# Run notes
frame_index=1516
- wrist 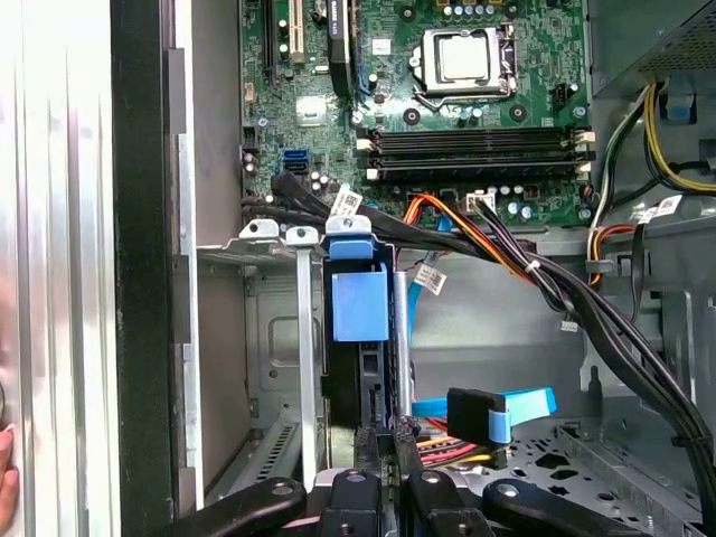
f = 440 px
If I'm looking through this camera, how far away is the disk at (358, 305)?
16.9 centimetres.
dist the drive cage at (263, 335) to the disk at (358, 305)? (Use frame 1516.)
17.3 centimetres.
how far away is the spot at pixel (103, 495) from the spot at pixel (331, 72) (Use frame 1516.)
34.4 centimetres.
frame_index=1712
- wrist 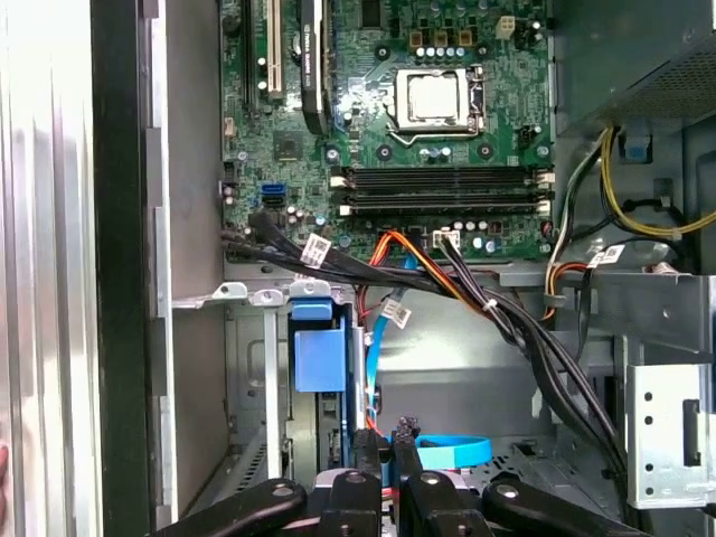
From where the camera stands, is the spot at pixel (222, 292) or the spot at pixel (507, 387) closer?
The spot at pixel (222, 292).
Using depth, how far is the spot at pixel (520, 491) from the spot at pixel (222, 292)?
13.4 centimetres.
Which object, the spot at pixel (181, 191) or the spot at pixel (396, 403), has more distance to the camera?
The spot at pixel (396, 403).
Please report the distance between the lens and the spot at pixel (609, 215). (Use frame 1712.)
30.6 centimetres.
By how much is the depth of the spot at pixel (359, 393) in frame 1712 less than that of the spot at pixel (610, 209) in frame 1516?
11.5 centimetres.
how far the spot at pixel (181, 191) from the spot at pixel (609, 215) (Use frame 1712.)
28.0 centimetres.
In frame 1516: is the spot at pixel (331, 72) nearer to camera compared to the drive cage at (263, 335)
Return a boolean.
True
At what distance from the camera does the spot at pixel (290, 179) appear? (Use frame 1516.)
26.1 centimetres.
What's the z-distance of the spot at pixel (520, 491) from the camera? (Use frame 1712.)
10.8 centimetres.
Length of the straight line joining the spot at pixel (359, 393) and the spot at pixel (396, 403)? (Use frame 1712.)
15.7 centimetres.
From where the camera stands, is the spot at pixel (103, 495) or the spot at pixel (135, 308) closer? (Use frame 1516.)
The spot at pixel (135, 308).
